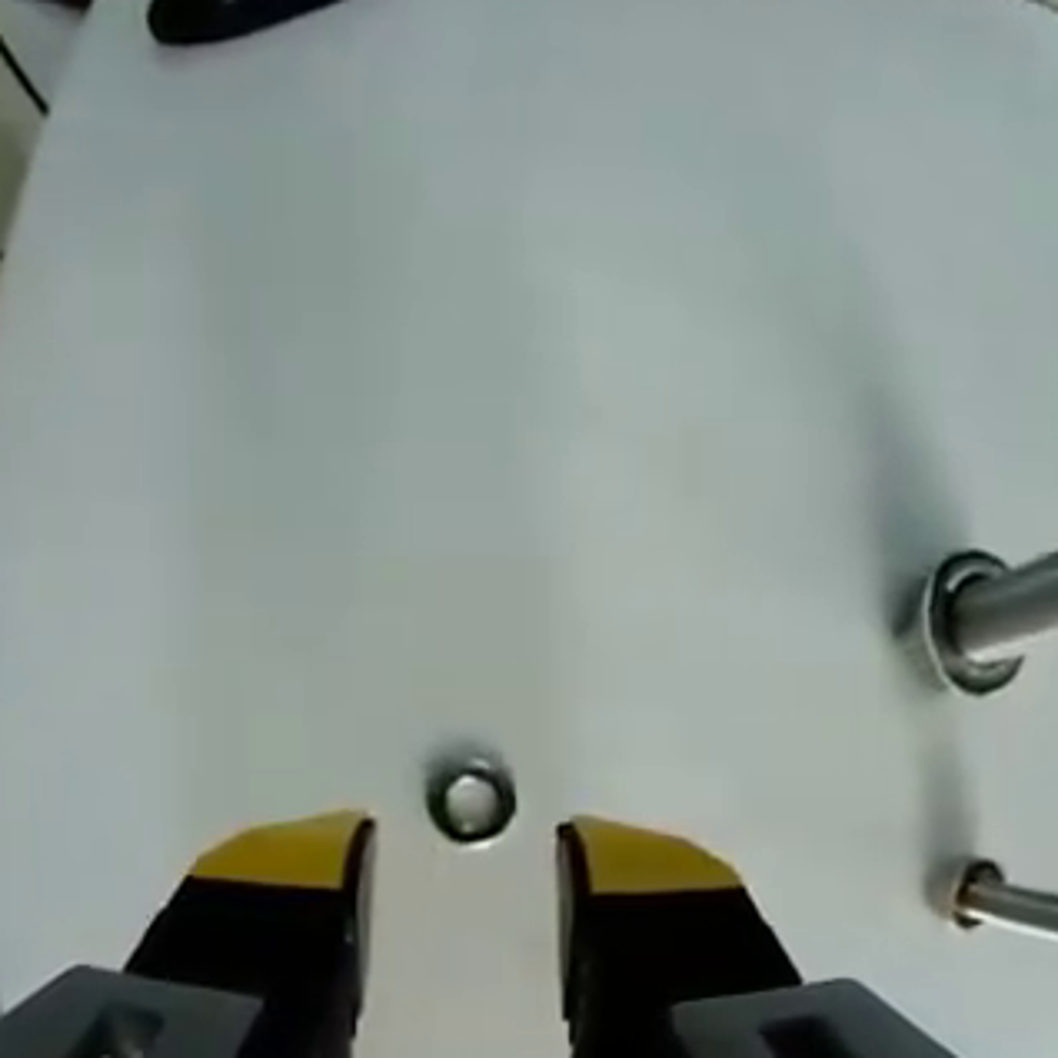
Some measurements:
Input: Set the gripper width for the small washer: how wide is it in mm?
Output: 18 mm
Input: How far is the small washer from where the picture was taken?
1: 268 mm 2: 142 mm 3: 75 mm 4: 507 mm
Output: 2: 142 mm
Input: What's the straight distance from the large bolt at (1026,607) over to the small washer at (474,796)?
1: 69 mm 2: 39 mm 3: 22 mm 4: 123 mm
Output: 4: 123 mm
